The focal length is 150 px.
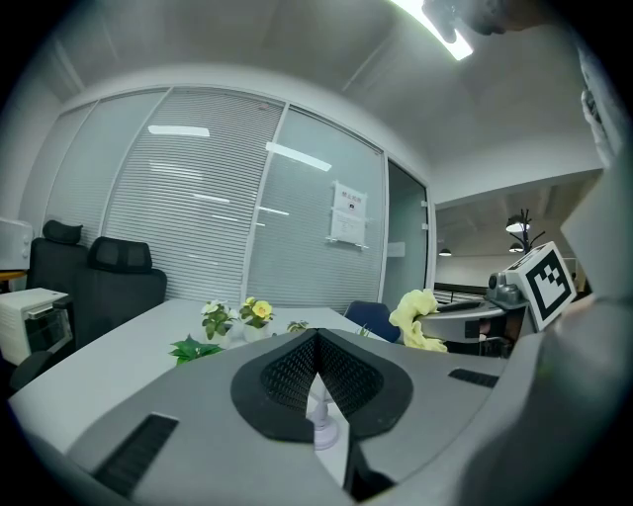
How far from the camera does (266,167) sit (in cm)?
92.4

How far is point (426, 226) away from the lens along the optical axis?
1.780m

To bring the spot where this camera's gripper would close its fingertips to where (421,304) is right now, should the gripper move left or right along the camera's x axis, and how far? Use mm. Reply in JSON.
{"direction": "right", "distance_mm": 122}

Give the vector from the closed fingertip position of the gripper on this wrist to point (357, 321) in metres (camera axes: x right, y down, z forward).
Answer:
(0.279, 0.420, 0.848)

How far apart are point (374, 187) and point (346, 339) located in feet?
5.048

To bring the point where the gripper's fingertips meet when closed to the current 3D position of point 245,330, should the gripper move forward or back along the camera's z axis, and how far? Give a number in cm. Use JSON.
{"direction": "forward", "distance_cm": 32.5}

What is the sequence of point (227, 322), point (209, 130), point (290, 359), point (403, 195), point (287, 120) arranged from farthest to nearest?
point (403, 195) → point (287, 120) → point (209, 130) → point (227, 322) → point (290, 359)

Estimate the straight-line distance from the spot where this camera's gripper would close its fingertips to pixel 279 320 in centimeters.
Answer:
67.8

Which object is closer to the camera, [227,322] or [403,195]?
[227,322]

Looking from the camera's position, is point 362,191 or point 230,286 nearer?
point 230,286

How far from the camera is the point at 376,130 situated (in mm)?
1426

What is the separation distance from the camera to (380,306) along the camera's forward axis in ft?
3.469

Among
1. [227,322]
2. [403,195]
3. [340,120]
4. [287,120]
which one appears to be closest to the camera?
[227,322]

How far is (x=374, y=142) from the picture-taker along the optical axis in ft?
4.444

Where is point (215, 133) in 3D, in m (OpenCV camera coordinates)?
(-0.729, -0.867, 0.777)

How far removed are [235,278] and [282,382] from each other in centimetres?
89.9

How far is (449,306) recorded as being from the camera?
159 millimetres

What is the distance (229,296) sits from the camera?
80.8cm

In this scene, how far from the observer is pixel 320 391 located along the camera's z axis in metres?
0.273

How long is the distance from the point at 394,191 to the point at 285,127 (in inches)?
65.44

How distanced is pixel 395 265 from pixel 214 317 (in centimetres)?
225.2

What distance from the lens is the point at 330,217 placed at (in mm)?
1120

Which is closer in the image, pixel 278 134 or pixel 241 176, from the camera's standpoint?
pixel 241 176

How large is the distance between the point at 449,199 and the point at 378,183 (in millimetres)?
1356

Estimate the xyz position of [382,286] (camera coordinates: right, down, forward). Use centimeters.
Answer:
(62.0, 30.6, 131.1)

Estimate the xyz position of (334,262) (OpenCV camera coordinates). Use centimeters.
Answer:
(14.2, 6.7, 112.1)

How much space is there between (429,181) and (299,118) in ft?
6.906
